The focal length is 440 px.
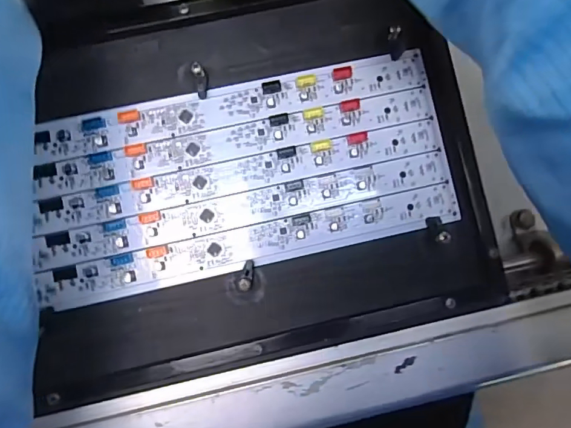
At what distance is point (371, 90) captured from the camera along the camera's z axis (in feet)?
0.976

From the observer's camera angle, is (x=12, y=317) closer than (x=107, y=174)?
Yes

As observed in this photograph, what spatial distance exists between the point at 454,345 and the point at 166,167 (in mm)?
217

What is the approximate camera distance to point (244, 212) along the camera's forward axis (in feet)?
0.943

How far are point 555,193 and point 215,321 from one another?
20.2 cm

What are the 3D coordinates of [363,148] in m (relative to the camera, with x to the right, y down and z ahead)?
(0.052, -0.044, 0.294)

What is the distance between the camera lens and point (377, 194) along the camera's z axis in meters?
0.293

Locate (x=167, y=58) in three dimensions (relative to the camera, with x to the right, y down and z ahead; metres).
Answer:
(-0.079, -0.104, 0.293)

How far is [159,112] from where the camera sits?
289 millimetres

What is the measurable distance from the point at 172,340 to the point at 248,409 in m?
0.064

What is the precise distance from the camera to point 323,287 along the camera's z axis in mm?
288

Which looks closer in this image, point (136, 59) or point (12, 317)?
point (12, 317)

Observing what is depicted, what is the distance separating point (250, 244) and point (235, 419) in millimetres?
108

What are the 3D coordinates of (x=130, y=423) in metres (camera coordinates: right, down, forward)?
(-0.094, 0.128, 0.268)

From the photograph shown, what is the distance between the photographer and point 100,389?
0.883 ft

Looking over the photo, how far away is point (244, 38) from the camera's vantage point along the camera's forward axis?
0.976ft

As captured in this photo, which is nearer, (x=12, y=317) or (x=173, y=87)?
(x=12, y=317)

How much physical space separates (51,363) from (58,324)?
2.3cm

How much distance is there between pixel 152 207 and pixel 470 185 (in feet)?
0.681

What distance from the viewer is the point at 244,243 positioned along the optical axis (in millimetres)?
286

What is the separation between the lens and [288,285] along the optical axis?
28.8cm
